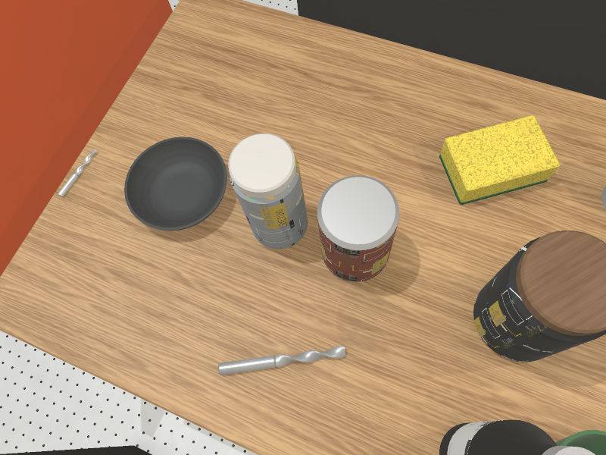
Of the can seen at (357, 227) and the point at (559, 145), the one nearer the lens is the can seen at (357, 227).
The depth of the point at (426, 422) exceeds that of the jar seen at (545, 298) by 4.2 inches.
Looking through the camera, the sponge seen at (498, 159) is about 21.3 inches away.
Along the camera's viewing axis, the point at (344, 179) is 18.3 inches out.
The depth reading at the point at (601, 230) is 21.4 inches.
